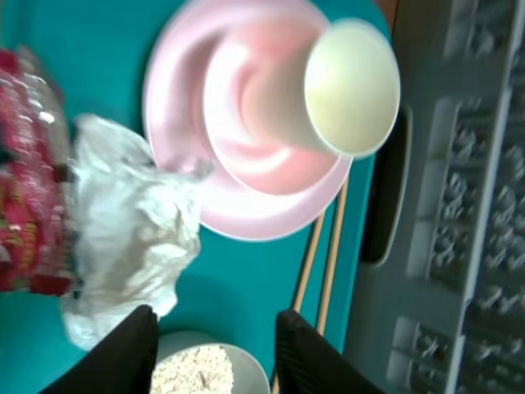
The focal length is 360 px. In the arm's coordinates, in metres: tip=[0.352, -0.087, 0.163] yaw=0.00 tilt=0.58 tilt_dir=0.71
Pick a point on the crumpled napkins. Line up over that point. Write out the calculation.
Crumpled napkins: at (135, 236)
Where the gripper would land: (119, 237)
Error right in the image ≈ 0.008 m
Error up in the image ≈ 0.000 m
Image right, in the arm's axes = (cos(yaw), sin(yaw)) = (cos(0.00), sin(0.00)) = (1.000, 0.000)
Image up, in the arm's axes = (-sin(yaw), cos(yaw)) = (0.000, 1.000)
Move = error right * image right + error up * image up = 0.008 * (1.000, 0.000) + 0.000 * (0.000, 1.000) = (0.008, 0.000) m
Target = tip + move = (0.352, -0.087) + (0.008, 0.000) = (0.360, -0.087) m
Distance to move = sqrt(0.008^2 + 0.000^2) = 0.008 m
Already lined up (within 0.02 m)? 0.008 < 0.02, so yes
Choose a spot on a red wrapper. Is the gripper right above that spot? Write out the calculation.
Red wrapper: at (20, 219)
Where the gripper would land: (119, 237)
Error right in the image ≈ -0.052 m
Error up in the image ≈ 0.011 m
Image right, in the arm's axes = (cos(yaw), sin(yaw)) = (cos(0.00), sin(0.00)) = (1.000, 0.000)
Image up, in the arm's axes = (-sin(yaw), cos(yaw)) = (0.000, 1.000)
Move = error right * image right + error up * image up = -0.052 * (1.000, 0.000) + 0.011 * (0.000, 1.000) = (-0.052, 0.011) m
Target = tip + move = (0.352, -0.087) + (-0.052, 0.011) = (0.300, -0.076) m
Distance to move = sqrt((-0.052)^2 + 0.011^2) = 0.053 m
Lined up (within 0.02 m)? 0.053 >= 0.02, so no
